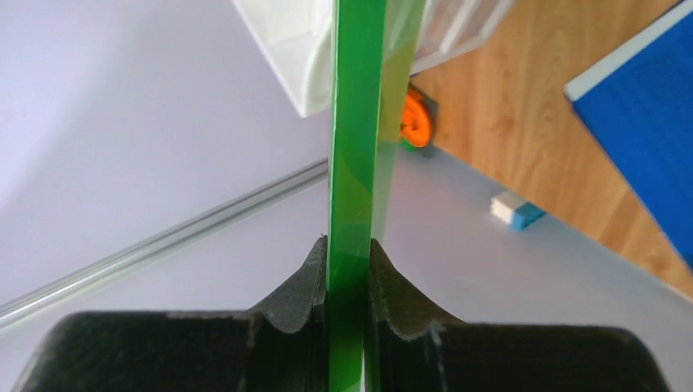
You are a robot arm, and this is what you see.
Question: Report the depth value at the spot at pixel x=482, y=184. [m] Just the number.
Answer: 0.615

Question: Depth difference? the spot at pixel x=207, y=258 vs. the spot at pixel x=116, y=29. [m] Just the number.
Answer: 0.154

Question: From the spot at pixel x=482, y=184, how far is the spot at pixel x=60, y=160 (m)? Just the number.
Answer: 0.647

